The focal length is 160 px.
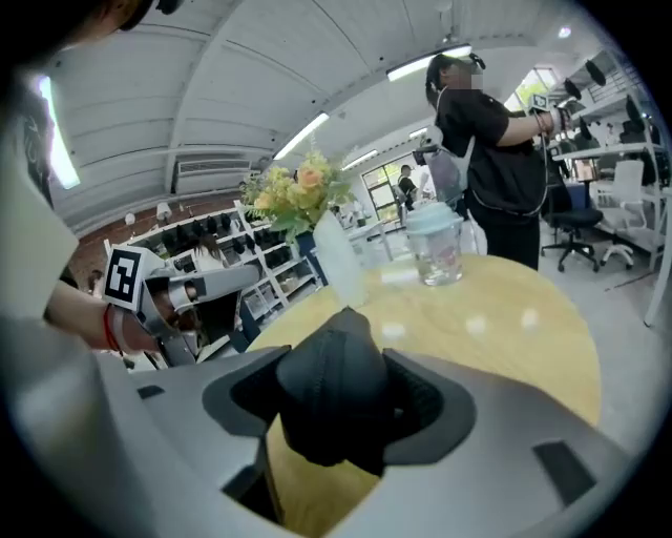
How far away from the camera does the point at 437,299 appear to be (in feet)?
0.816

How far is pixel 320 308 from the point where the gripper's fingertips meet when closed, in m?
0.302

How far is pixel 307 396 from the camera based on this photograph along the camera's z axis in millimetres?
76

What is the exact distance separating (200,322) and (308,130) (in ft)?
9.923

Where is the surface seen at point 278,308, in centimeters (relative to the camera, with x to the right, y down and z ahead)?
(-113.4, 73.5, 291.2)

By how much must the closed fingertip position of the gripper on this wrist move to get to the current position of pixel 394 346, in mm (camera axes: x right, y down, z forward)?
(86, 51, 92)

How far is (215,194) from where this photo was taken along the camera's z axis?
102.18 inches

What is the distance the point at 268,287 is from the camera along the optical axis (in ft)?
9.311

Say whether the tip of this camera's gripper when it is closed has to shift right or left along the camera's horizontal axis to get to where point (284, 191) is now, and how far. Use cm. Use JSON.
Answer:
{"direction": "left", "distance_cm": 8.3}

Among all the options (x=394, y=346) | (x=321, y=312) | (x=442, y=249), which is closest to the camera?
(x=394, y=346)

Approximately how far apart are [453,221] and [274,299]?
10.123 feet

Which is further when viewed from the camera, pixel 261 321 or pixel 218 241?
pixel 261 321

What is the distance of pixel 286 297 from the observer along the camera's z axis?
3.173 meters

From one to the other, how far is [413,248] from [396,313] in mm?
132

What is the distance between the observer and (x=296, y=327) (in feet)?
1.168

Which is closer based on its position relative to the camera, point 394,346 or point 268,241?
point 394,346

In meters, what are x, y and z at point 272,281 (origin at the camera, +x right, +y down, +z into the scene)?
(-1.236, 0.202, 2.880)

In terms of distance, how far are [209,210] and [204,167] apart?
0.891 metres

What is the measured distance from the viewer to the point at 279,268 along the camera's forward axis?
3.106 m

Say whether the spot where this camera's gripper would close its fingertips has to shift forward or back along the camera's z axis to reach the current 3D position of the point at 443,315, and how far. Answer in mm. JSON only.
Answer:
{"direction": "forward", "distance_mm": 104}

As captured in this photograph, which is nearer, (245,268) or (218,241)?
(245,268)

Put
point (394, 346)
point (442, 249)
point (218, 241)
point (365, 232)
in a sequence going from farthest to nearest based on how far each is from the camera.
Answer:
point (218, 241)
point (365, 232)
point (442, 249)
point (394, 346)

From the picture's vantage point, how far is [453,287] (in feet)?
0.851

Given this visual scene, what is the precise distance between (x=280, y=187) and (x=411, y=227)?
241mm

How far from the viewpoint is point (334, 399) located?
7.3cm

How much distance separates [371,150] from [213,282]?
540.1 centimetres

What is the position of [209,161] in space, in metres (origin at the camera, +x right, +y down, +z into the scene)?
(-2.078, -1.779, 1.837)
